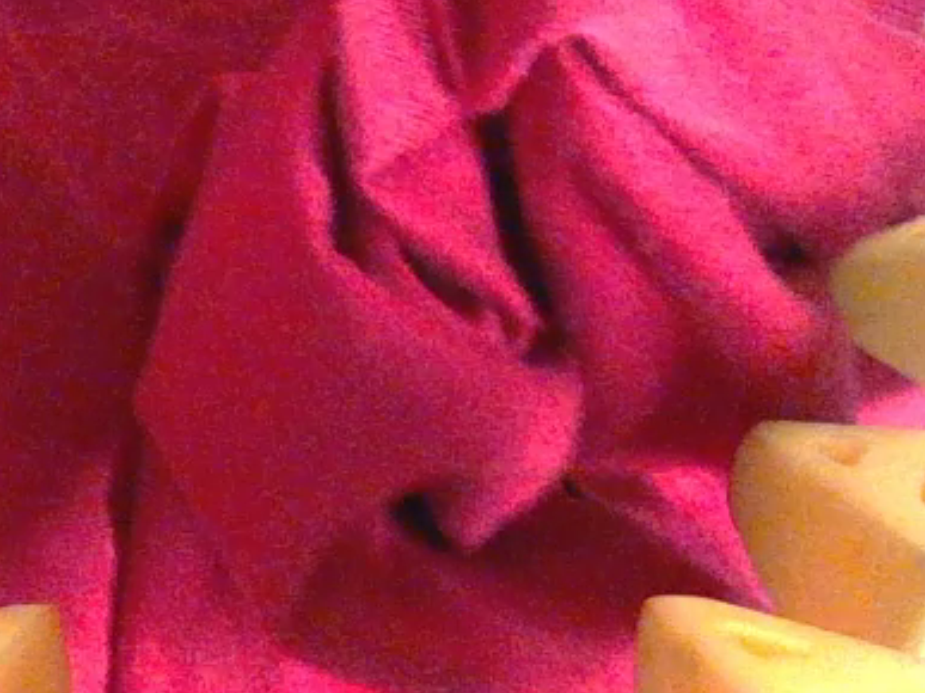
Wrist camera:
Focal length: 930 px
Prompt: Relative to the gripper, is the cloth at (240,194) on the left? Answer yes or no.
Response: Yes.

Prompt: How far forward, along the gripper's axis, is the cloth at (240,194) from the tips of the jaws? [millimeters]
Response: ~42 mm.

